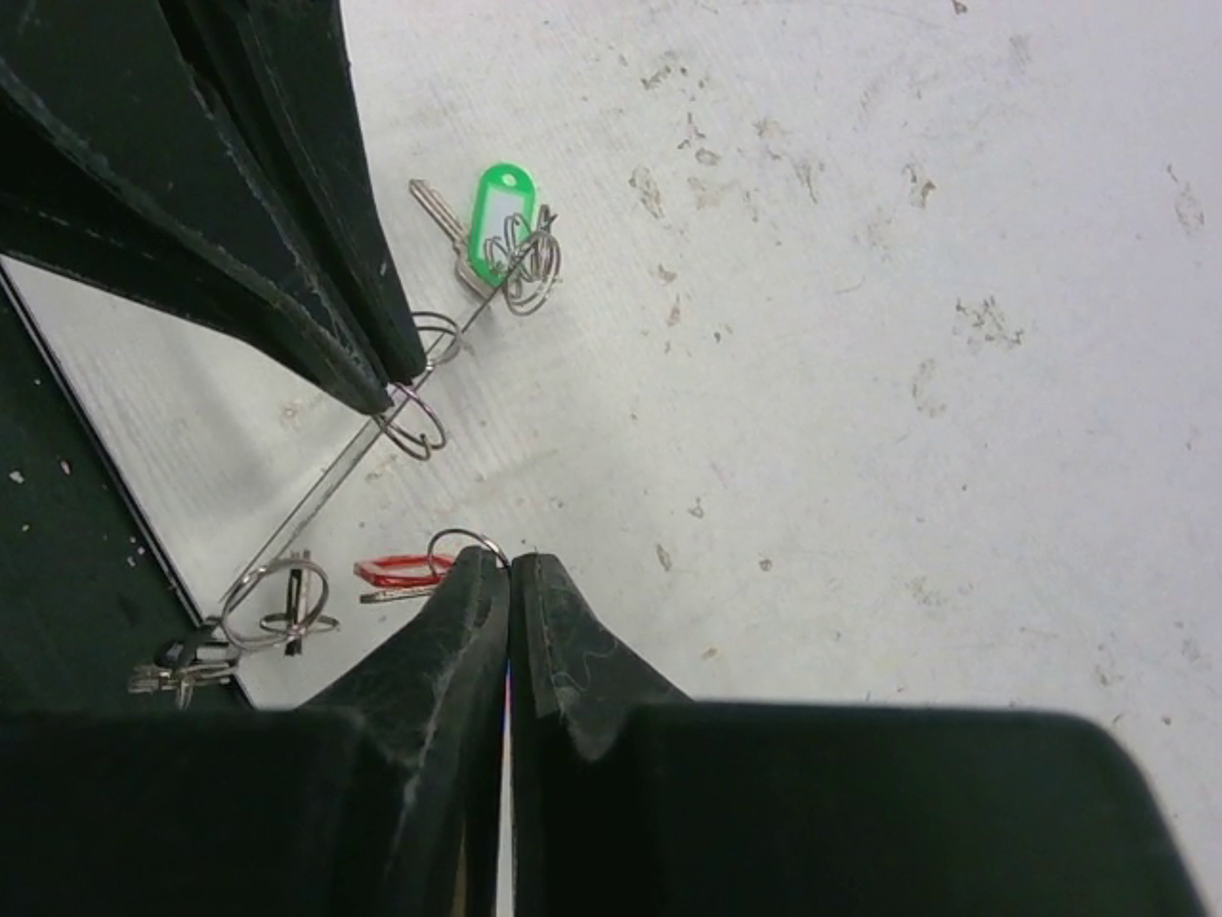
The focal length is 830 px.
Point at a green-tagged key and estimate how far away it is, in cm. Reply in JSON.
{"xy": [503, 199], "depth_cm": 32.1}
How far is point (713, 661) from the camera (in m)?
0.327
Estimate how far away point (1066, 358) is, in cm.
38.5
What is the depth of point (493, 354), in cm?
31.5
